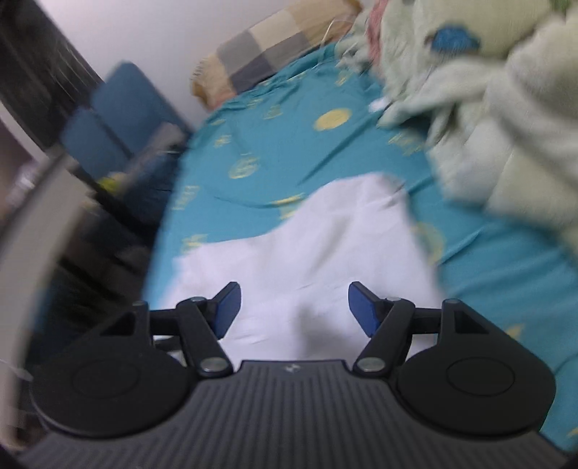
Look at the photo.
The offset in depth of the blue chair seen at (119, 108) relative to the teal sheet seen at (253, 144) is fifty-seven centimetres.
The white garment seen at (307, 245) sits twenty-nine centimetres from the camera.
In this photo, of the surface at (196, 330) and the surface at (273, 197), the one closer to the camera is the surface at (196, 330).
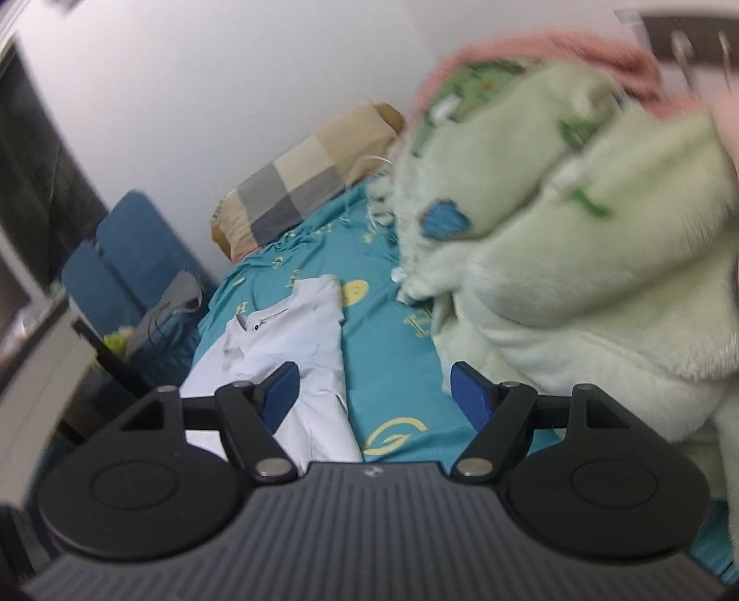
The offset in depth of the surface at (191, 96) relative to the surface at (398, 353) is sixty-five centimetres.
The fluffy green blanket seen at (577, 258) sits fourteen centimetres from the camera.
In this photo, of the surface at (579, 504) and the surface at (281, 269), the one closer to the camera is the surface at (579, 504).
